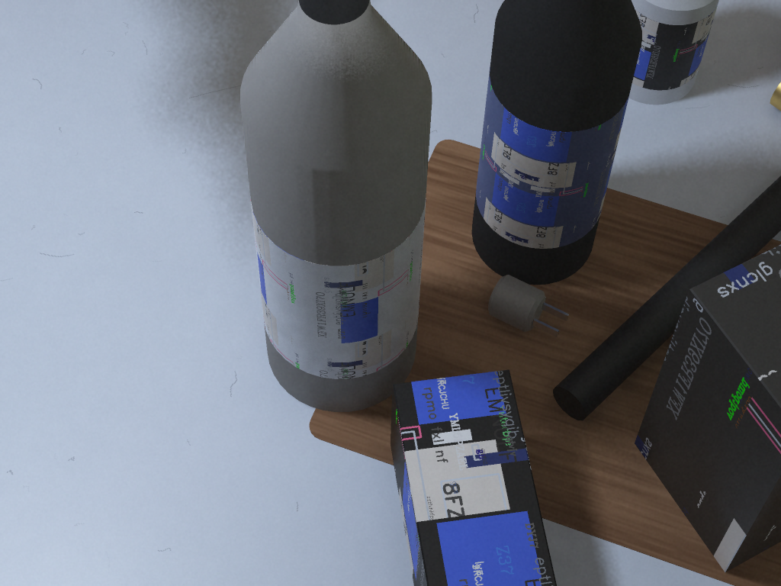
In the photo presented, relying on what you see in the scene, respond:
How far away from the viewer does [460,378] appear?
30.74 inches

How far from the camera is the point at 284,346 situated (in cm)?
81.0

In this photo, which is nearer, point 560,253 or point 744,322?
point 744,322

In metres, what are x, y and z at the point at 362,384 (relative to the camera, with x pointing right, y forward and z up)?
(-0.016, 0.826, -0.051)

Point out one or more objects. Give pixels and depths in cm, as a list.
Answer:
- plug (522, 305): 86.0 cm

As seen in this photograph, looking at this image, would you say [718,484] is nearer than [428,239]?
Yes

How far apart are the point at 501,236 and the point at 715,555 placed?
0.22m

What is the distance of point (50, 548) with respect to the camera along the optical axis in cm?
80.5

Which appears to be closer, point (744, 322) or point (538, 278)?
point (744, 322)

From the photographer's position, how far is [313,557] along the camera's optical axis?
80.5 centimetres

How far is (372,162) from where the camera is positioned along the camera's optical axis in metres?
0.66

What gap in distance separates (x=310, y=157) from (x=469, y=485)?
199 mm

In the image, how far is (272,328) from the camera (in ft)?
2.65

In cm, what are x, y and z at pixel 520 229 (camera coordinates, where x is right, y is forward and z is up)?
(7.5, 85.3, 3.7)

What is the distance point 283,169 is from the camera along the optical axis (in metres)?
0.66

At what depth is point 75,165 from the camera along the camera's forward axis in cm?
94.1

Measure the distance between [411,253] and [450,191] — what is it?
195 millimetres

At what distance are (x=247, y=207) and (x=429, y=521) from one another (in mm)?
275
